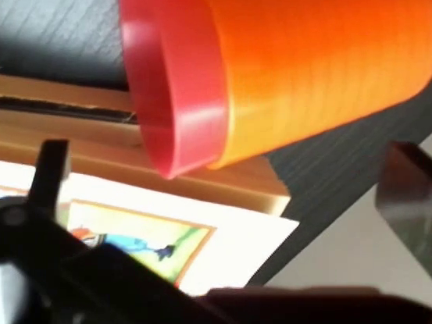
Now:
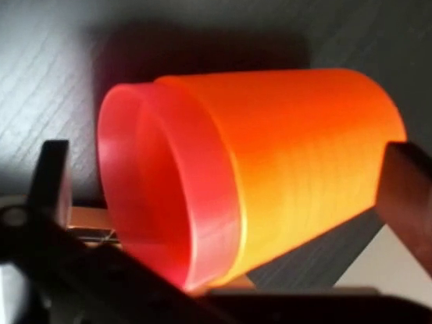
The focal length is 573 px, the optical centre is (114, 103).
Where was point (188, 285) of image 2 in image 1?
[179, 163]
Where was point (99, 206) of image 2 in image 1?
[121, 88]
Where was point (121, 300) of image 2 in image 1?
on the gripper
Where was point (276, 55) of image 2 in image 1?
out of view
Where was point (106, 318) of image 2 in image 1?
on the gripper
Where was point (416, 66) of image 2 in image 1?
out of view
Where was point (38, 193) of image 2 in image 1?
on the gripper
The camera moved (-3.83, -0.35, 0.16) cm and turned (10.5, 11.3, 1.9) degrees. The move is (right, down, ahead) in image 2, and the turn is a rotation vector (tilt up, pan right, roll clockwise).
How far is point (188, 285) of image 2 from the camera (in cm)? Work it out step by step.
In image 1: (179, 163)
Lens distortion: small
Without the rotation = (179, 163) rotated by (-10.5, -11.3, -1.9) degrees = (69, 272)
Disparity in x = 69 - 188 = -119 px
Pixels from centre = 69 - 114 = -45 px
Depth = (focal length * move right - pixels from centre * move ahead) / disparity = (573 * (-3.83) - (-45) * 0.16) / (-119) = (-2194.59 - (-7.2)) / (-119) = -2187.39 / (-119) = 18.4 cm
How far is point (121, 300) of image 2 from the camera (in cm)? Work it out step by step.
In image 1: it moves with the camera, so can't triangulate
Estimated depth ~ 8.4 cm
